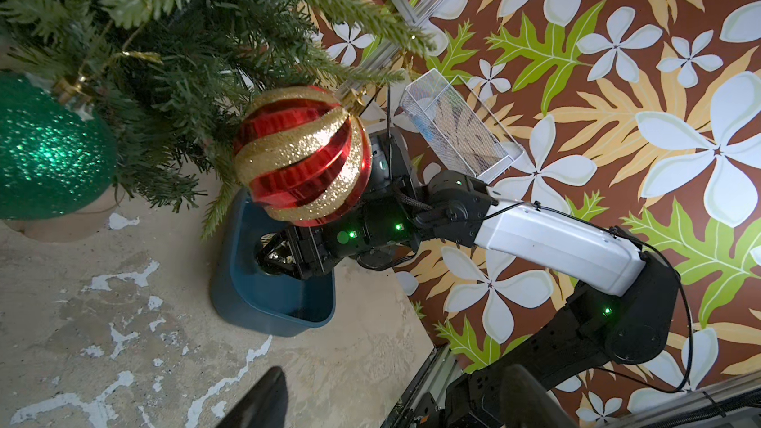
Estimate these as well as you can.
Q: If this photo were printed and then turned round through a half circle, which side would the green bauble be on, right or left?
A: right
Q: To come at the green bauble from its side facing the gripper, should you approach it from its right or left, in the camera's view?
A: right
